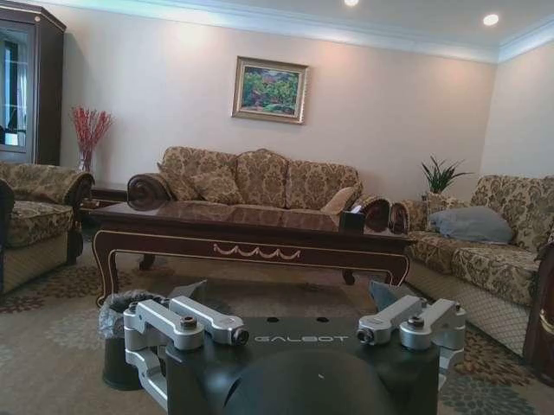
Prompt: Can you tell how far the table near (250, 226) is from the camera? Round it.
Response: Somewhere near 1.7 meters.

Prompt: Depth estimate for the surface at (403, 46), please. Round it.
Response: I'd say 3.7 meters.

Prompt: Find the distance between the surface at (421, 105) and the camera. Round it.
Response: Roughly 3.8 meters from the viewpoint.

